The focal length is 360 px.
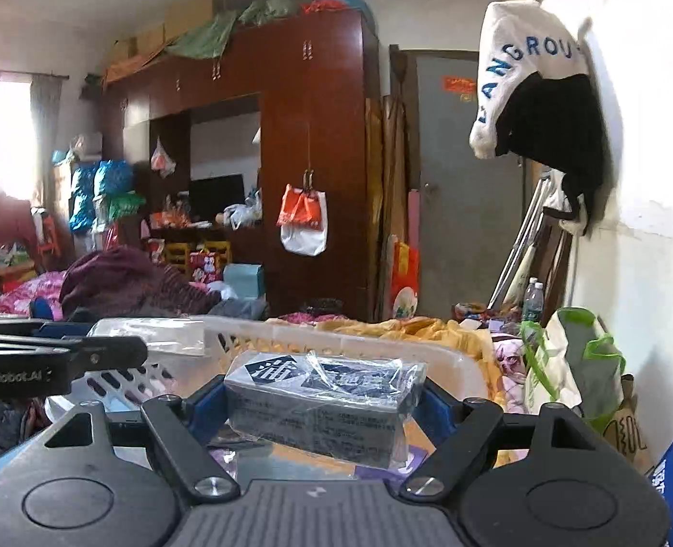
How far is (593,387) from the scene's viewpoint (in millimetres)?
503

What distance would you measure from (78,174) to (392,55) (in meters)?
2.89

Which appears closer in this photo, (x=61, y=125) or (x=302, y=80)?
(x=302, y=80)

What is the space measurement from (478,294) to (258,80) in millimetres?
2225

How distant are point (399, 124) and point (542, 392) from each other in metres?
2.27

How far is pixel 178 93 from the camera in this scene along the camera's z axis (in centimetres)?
253.1

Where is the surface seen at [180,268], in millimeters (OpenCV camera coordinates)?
(-1208, -52, 2609)

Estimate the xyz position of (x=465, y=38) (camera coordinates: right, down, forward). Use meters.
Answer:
(1.013, -1.840, 2.222)

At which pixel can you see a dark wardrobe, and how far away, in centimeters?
[317, 158], 231.2 centimeters

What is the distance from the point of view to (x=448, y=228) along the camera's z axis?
2454 mm

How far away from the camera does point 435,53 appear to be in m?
2.31

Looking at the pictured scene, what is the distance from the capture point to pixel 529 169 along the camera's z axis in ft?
7.28

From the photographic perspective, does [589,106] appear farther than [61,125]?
No

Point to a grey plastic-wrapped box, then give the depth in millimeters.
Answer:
(321, 408), 108 millimeters

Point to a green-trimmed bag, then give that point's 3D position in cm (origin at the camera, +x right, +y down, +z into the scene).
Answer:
(576, 360), at (44.9, 15.3, 54.6)

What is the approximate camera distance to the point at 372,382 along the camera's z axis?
0.11m

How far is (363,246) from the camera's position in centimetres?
234.7

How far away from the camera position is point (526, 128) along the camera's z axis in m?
0.92

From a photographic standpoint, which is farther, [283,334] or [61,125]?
[61,125]

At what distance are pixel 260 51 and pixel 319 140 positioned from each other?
0.87 metres
